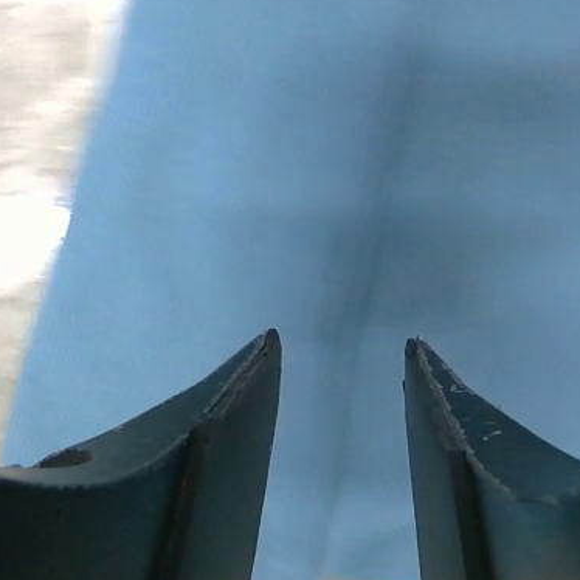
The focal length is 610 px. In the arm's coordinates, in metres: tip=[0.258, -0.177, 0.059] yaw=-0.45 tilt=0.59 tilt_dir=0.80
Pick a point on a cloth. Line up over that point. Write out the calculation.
Cloth: pixel (548, 138)
Going straight down, the gripper lands at: (317, 285)
Gap right in the image ≈ 0.073 m
Gap up in the image ≈ 0.045 m
Image right, in the arm's axes = (cos(yaw), sin(yaw)) = (cos(-0.45), sin(-0.45)) = (0.900, -0.435)
Image up, in the arm's axes = (-sin(yaw), cos(yaw)) = (0.435, 0.900)
Move = gap right × image right + gap up × image up = 0.073 × (0.900, -0.435) + 0.045 × (0.435, 0.900) = (0.085, 0.009) m
Target = tip + move = (0.258, -0.177) + (0.085, 0.009) = (0.343, -0.168) m
Distance to move = √(0.085² + 0.009²) = 0.085 m
Already lined up (within 0.02 m)? 0.085 ≥ 0.02, so no
